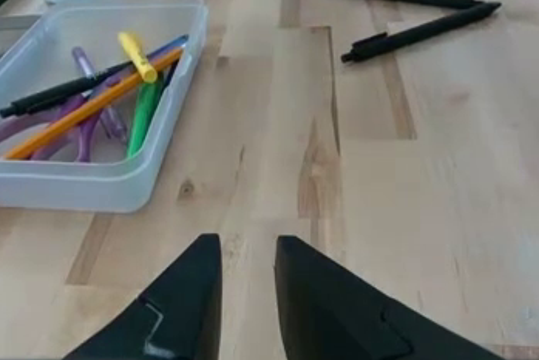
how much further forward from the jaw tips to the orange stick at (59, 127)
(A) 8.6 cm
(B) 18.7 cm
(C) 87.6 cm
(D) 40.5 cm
(B)
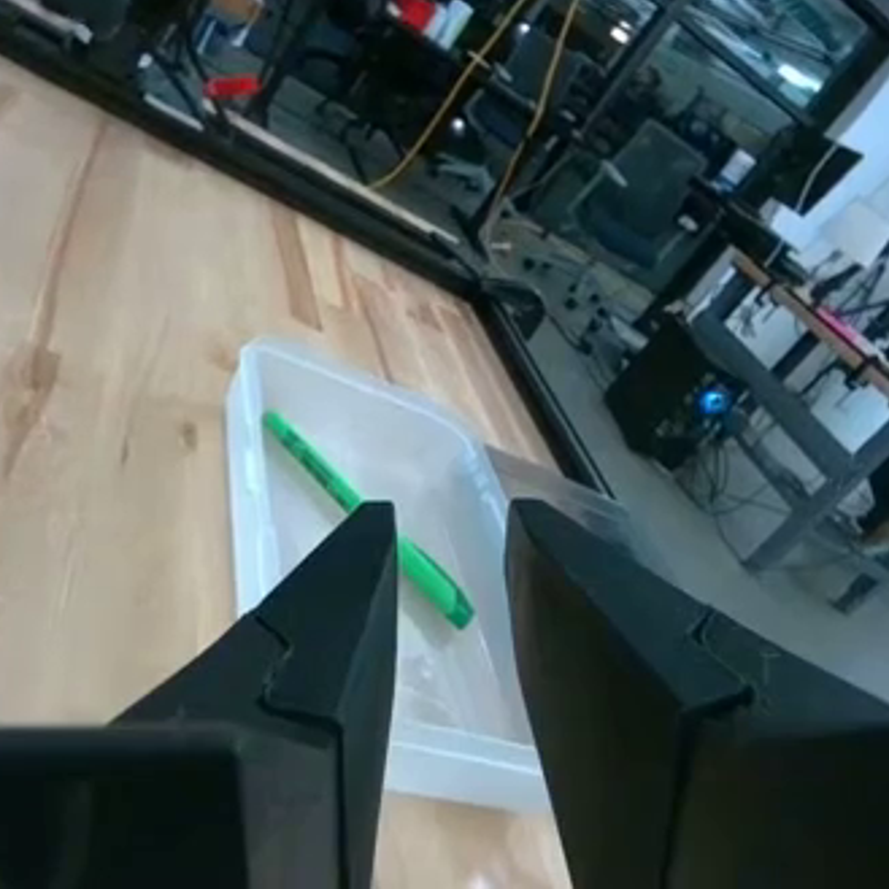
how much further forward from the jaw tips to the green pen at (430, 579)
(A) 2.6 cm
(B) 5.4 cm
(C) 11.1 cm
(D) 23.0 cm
(D)
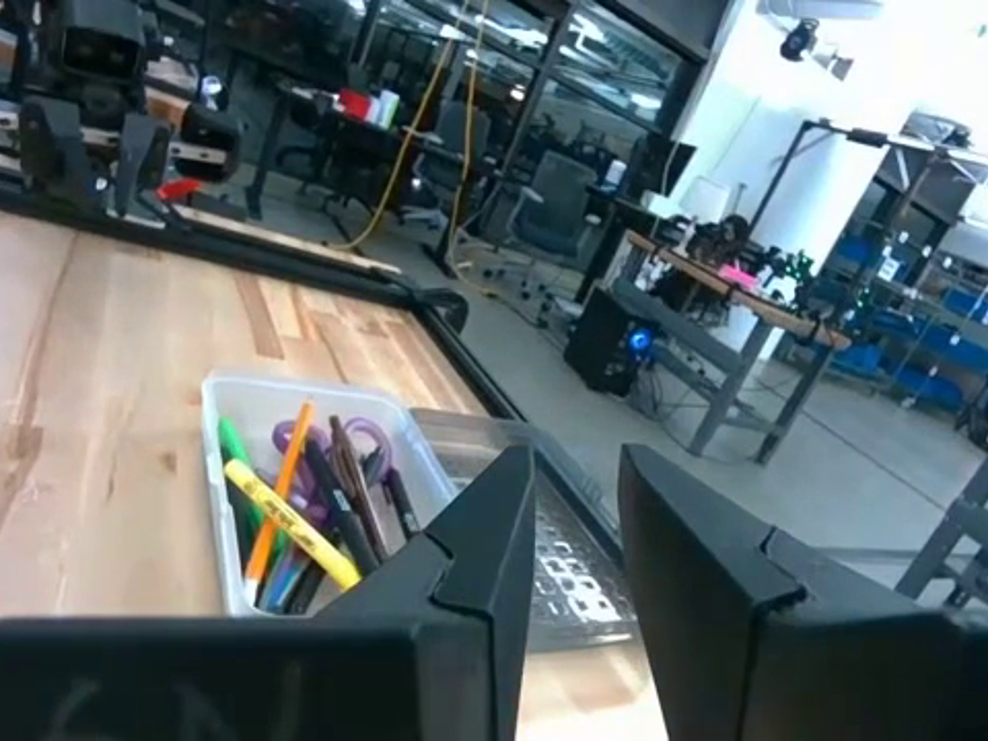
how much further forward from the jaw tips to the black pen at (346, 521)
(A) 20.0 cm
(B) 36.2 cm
(A)
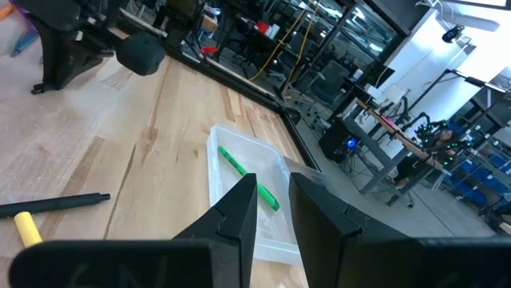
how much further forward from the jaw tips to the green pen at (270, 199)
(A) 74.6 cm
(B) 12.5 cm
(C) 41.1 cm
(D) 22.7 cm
(D)
